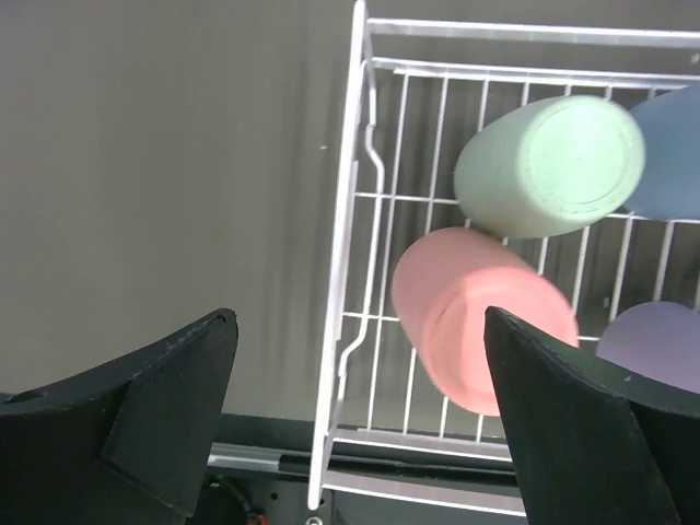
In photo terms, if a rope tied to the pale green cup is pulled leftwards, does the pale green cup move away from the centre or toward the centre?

Toward the centre

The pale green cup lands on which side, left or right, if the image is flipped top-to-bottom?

Right

